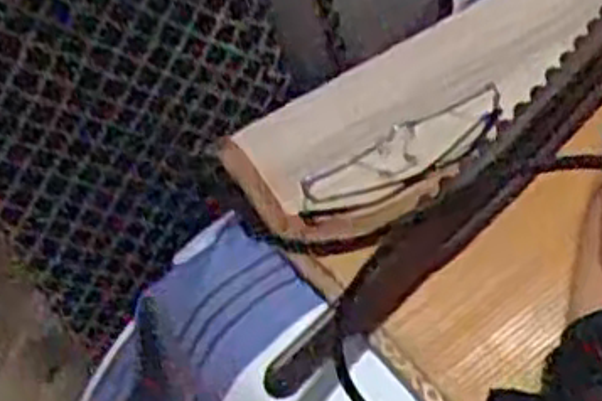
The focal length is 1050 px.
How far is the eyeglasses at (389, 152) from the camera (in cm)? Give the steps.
Opposite edges: (299, 212), (501, 104)
Physical size ≈ 13.2 cm
Size in pixels = √((501 - 299)² + (212 - 104)²) = 229 px
Depth = focal length × physical size / size in pixels = 1050 × 13.2 / 229 = 60.5 cm
